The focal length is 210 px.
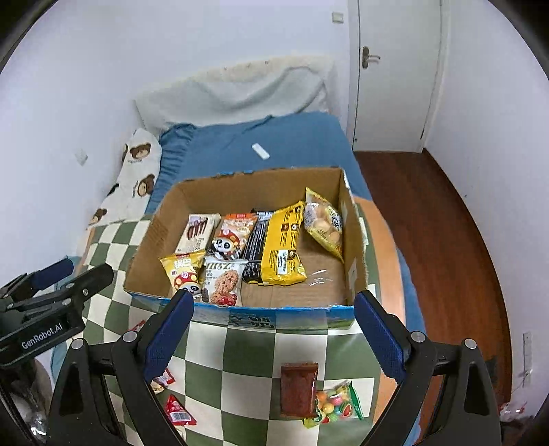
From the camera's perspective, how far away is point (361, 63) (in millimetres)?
1088

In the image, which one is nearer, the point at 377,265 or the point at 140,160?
the point at 377,265

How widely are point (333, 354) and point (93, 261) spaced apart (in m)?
0.627

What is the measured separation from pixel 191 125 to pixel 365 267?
1.641 m

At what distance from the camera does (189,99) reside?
49.83 inches

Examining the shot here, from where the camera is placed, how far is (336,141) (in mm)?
1144

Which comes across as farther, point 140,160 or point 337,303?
point 140,160

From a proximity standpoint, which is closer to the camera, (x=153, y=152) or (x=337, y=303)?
(x=337, y=303)

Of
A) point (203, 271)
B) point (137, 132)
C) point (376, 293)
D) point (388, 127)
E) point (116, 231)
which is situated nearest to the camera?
point (376, 293)

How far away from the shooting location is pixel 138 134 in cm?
117.9

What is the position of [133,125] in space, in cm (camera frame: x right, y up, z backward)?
(-111.2, 85.0, -126.4)

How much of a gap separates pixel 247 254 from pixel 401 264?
0.895 feet

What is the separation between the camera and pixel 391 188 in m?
1.465

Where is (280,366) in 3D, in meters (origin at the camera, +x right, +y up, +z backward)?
(0.011, -0.200, -0.269)

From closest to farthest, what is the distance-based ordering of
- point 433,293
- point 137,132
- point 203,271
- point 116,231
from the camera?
point 203,271 < point 116,231 < point 433,293 < point 137,132

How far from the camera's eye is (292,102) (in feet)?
4.327

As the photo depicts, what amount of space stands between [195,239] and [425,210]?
1.618 m

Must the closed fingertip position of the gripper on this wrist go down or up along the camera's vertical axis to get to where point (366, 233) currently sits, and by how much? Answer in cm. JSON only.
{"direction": "up", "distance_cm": 3.3}

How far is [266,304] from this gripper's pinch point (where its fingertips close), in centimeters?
20.9

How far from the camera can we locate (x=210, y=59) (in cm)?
106.9

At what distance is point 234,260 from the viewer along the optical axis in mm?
349

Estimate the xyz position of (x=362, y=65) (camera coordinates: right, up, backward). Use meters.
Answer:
(0.658, 1.229, -1.098)

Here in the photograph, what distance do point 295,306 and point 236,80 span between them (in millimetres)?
1491

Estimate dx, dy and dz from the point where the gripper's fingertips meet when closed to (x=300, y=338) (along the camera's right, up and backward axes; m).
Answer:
(0.040, -0.122, -0.156)

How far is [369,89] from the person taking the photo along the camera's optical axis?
1264 mm

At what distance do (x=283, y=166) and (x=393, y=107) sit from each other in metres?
1.241

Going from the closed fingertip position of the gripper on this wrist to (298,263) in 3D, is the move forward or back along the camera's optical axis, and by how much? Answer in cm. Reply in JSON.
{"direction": "forward", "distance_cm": 19.4}
